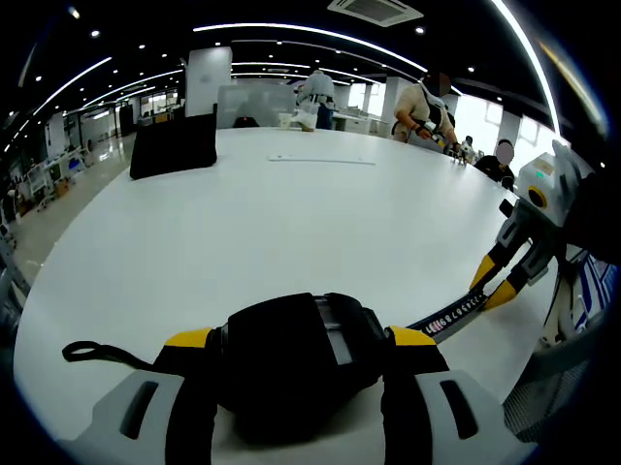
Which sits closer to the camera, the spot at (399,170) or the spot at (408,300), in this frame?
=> The spot at (408,300).
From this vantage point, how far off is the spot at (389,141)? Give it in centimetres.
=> 104.0 cm.
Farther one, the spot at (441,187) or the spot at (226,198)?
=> The spot at (441,187).
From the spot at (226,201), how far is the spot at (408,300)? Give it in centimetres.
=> 27.5 cm.
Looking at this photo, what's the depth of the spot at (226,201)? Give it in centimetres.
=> 29.2 cm.
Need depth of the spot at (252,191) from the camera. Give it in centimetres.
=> 32.8 cm.
